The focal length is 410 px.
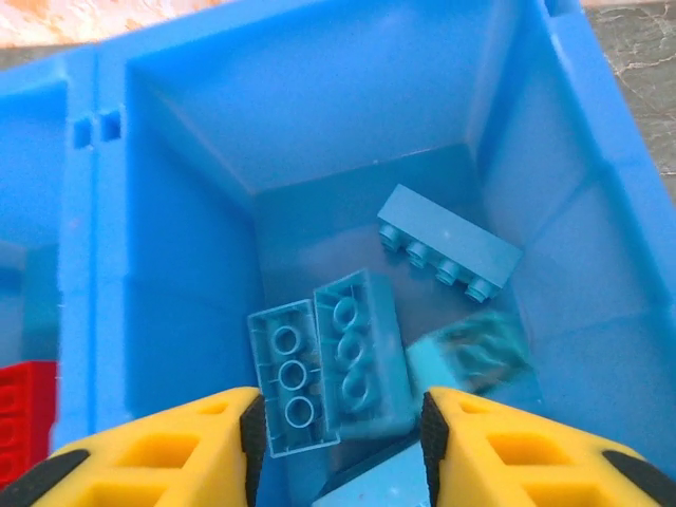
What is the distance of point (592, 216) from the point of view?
117 millimetres

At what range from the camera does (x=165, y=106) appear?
0.16 m

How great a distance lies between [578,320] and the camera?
141 millimetres

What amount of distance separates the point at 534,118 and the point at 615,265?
0.186ft

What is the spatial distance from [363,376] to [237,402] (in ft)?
0.32

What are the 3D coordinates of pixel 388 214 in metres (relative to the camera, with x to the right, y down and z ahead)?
(0.021, -0.016, 0.190)

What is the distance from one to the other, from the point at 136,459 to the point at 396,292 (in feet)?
0.52

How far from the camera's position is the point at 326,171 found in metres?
0.23

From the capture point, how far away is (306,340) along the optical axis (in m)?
0.19

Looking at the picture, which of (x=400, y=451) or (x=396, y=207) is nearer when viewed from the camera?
(x=400, y=451)

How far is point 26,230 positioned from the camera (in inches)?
8.99

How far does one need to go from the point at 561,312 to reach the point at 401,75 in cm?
11.1

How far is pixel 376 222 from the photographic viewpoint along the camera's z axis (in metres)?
0.22

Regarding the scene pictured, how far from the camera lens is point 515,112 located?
153mm

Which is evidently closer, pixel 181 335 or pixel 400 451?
pixel 181 335

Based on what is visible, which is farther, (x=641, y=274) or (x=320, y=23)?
(x=320, y=23)

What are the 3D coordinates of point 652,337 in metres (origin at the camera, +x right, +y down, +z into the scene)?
(0.077, 0.022, 0.101)

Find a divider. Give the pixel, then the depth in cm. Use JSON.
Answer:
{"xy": [90, 211], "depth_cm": 12.5}
